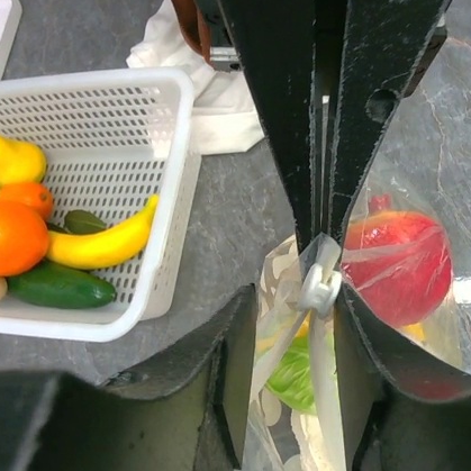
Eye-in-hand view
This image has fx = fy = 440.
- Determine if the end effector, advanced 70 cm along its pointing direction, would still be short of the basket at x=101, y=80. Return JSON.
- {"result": false}
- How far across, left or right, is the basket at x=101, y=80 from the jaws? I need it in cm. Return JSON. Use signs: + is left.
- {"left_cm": 19.7}
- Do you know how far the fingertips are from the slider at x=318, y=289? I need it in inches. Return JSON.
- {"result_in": 0.6}
